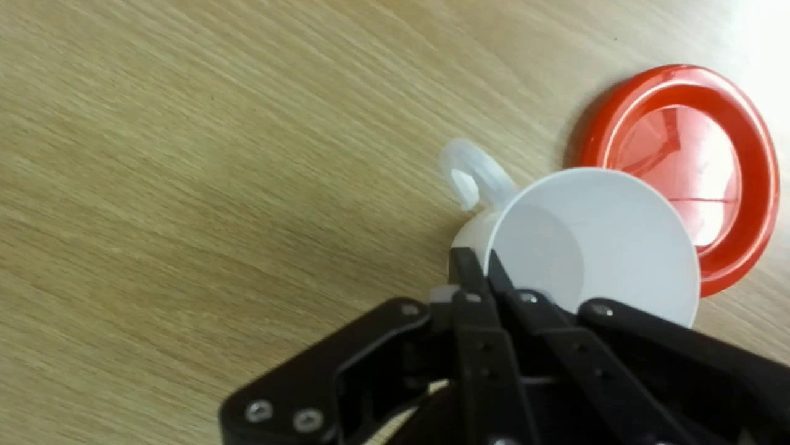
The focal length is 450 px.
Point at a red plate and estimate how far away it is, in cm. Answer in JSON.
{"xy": [679, 131], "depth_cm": 25.9}
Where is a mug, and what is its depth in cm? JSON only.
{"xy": [585, 233], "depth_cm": 20.3}
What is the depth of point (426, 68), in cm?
22.9
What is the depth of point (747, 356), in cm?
10.3
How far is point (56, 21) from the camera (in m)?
0.190
